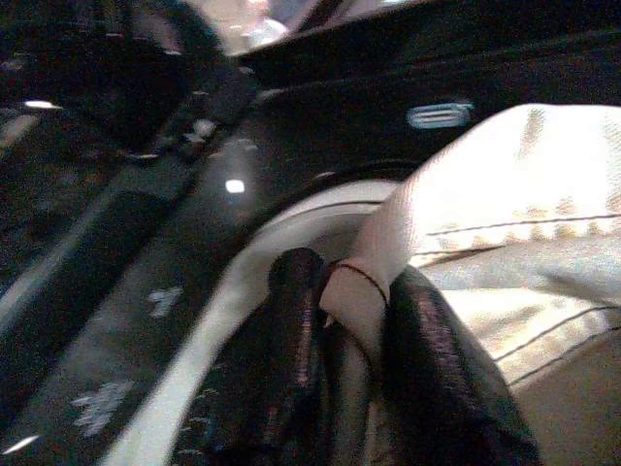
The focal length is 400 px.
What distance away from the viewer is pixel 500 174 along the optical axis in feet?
0.315

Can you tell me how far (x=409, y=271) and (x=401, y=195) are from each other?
0.055ft

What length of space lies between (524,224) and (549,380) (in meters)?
0.038

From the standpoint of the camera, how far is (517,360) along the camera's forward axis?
100mm

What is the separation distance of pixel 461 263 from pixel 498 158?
0.028m

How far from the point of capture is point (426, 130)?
310 millimetres

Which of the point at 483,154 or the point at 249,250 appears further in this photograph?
the point at 249,250

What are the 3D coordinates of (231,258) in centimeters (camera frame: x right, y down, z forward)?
(-10.1, 2.9, 47.8)

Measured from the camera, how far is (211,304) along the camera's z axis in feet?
1.504

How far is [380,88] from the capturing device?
13.05 inches

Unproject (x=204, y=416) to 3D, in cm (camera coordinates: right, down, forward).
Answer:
(-1.7, 2.8, 6.0)

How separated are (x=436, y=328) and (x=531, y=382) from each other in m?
0.048

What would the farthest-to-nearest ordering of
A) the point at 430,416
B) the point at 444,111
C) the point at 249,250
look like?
the point at 249,250 > the point at 444,111 > the point at 430,416

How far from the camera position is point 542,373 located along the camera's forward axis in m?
0.096

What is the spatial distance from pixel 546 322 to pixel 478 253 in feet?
0.079

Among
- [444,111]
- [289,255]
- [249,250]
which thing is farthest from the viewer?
[249,250]

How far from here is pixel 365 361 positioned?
2.80 inches

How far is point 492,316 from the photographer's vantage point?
104 mm

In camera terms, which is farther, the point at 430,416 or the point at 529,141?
the point at 529,141

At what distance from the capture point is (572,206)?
97 millimetres

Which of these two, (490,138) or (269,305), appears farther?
(490,138)

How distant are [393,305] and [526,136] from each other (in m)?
0.058

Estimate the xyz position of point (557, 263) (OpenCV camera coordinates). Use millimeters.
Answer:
(58, 7, 94)
